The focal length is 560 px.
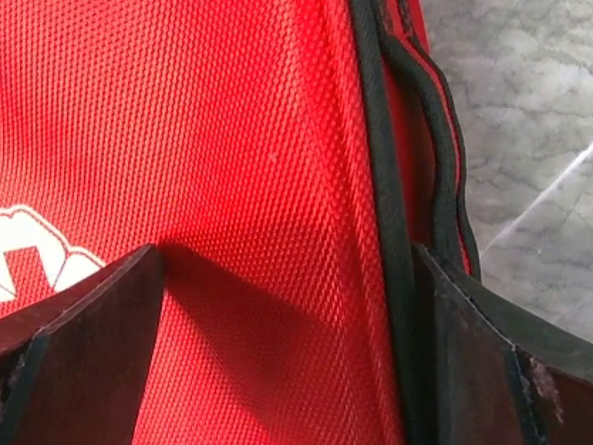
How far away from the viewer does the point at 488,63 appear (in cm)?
18.1

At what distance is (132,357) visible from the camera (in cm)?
12.3

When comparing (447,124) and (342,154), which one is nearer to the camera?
(342,154)

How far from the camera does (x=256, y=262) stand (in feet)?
0.435

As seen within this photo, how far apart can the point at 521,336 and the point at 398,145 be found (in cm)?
5.9

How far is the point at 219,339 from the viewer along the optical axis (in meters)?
0.146

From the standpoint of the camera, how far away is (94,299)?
10.4 centimetres

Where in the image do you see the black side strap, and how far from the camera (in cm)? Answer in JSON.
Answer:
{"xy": [445, 130], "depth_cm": 14.1}

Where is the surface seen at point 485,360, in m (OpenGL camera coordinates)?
(0.028, -0.021, -0.084)

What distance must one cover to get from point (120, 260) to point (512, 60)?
0.136 meters

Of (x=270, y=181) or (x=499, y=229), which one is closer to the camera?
(x=270, y=181)

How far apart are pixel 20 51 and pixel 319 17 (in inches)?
3.19

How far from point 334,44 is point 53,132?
0.260 feet

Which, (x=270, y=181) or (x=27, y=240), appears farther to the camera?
(x=27, y=240)

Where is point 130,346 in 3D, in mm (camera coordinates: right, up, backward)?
(-35, -26, -121)

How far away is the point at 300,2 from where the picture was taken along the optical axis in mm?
114

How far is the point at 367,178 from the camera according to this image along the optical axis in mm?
120

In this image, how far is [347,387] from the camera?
0.128 metres
